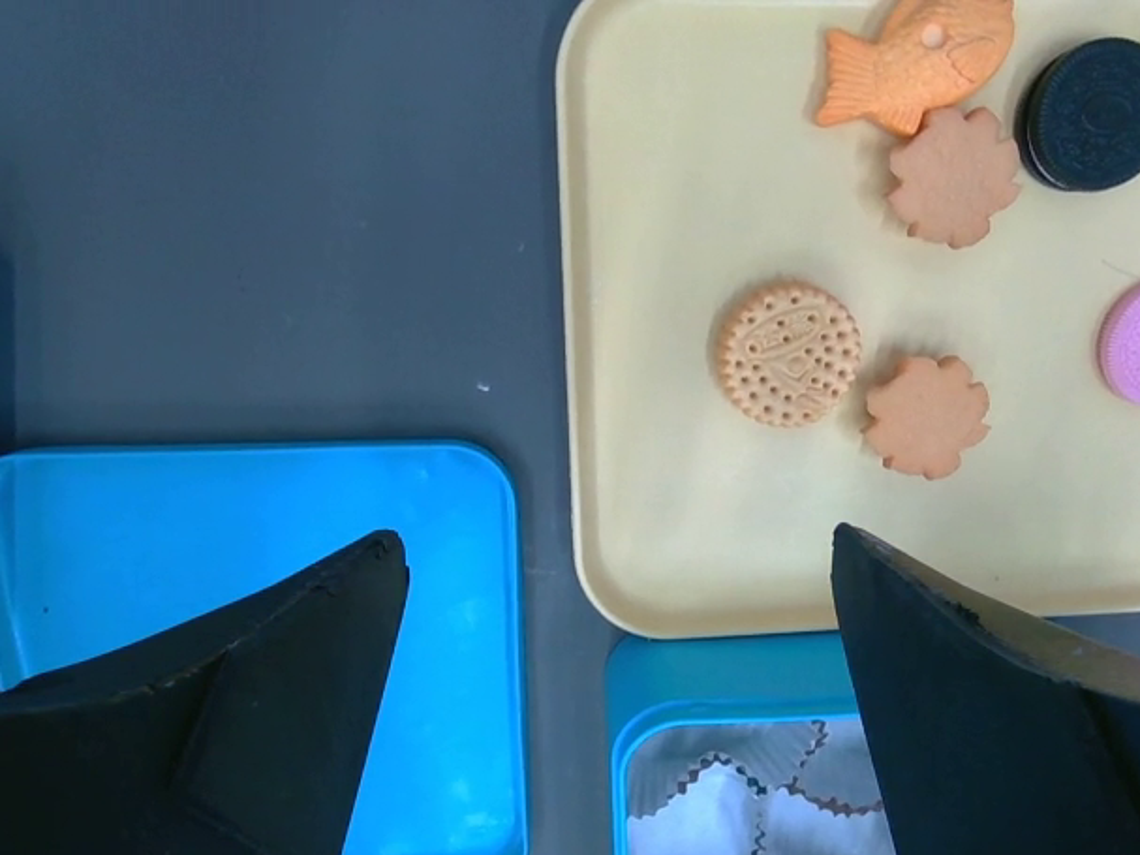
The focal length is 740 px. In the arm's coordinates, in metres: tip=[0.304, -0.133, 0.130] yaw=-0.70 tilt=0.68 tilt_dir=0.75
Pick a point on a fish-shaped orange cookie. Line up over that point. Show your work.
Fish-shaped orange cookie: pixel (941, 47)
Going straight down, the gripper lands at: (588, 443)
Error right in the image ≈ 0.109 m
Error up in the image ≈ 0.125 m
Image right, in the arm's axes = (cos(yaw), sin(yaw)) = (cos(-0.70), sin(-0.70)) = (0.765, -0.644)
Image up, in the arm's axes = (-sin(yaw), cos(yaw)) = (0.644, 0.765)
Move = error right × image right + error up × image up = 0.109 × (0.765, -0.644) + 0.125 × (0.644, 0.765) = (0.164, 0.025) m
Goal = tip + move = (0.304, -0.133) + (0.164, 0.025) = (0.468, -0.108) m
Length of the move = √(0.164² + 0.025²) = 0.166 m
Lined up already (within 0.02 m)? 0.166 ≥ 0.02, so no
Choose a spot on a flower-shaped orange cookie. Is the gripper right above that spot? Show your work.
Flower-shaped orange cookie: pixel (928, 412)
Going straight down, the gripper lands at: (588, 443)
Error right in the image ≈ 0.116 m
Error up in the image ≈ 0.011 m
Image right, in the arm's axes = (cos(yaw), sin(yaw)) = (cos(-0.70), sin(-0.70)) = (0.765, -0.644)
Image up, in the arm's axes = (-sin(yaw), cos(yaw)) = (0.644, 0.765)
Move = error right × image right + error up × image up = 0.116 × (0.765, -0.644) + 0.011 × (0.644, 0.765) = (0.096, -0.066) m
Goal = tip + move = (0.304, -0.133) + (0.096, -0.066) = (0.400, -0.199) m
Length of the move = √(0.096² + (-0.066)²) = 0.116 m
Lined up (within 0.02 m)? 0.116 ≥ 0.02, so no
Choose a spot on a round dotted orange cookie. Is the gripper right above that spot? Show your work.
Round dotted orange cookie: pixel (785, 352)
Going straight down, the gripper lands at: (588, 443)
Error right in the image ≈ 0.066 m
Error up in the image ≈ 0.032 m
Image right, in the arm's axes = (cos(yaw), sin(yaw)) = (cos(-0.70), sin(-0.70)) = (0.765, -0.644)
Image up, in the arm's axes = (-sin(yaw), cos(yaw)) = (0.644, 0.765)
Move = error right × image right + error up × image up = 0.066 × (0.765, -0.644) + 0.032 × (0.644, 0.765) = (0.071, -0.018) m
Goal = tip + move = (0.304, -0.133) + (0.071, -0.018) = (0.375, -0.151) m
Length of the move = √(0.071² + (-0.018)²) = 0.073 m
Lined up (within 0.02 m)? 0.073 ≥ 0.02, so no
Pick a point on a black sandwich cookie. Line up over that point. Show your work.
Black sandwich cookie: pixel (1092, 126)
Going straight down, the gripper lands at: (588, 443)
Error right in the image ≈ 0.162 m
Error up in the image ≈ 0.103 m
Image right, in the arm's axes = (cos(yaw), sin(yaw)) = (cos(-0.70), sin(-0.70)) = (0.765, -0.644)
Image up, in the arm's axes = (-sin(yaw), cos(yaw)) = (0.644, 0.765)
Move = error right × image right + error up × image up = 0.162 × (0.765, -0.644) + 0.103 × (0.644, 0.765) = (0.190, -0.026) m
Goal = tip + move = (0.304, -0.133) + (0.190, -0.026) = (0.494, -0.159) m
Length of the move = √(0.190² + (-0.026)²) = 0.192 m
Lined up already (within 0.02 m)? 0.192 ≥ 0.02, so no
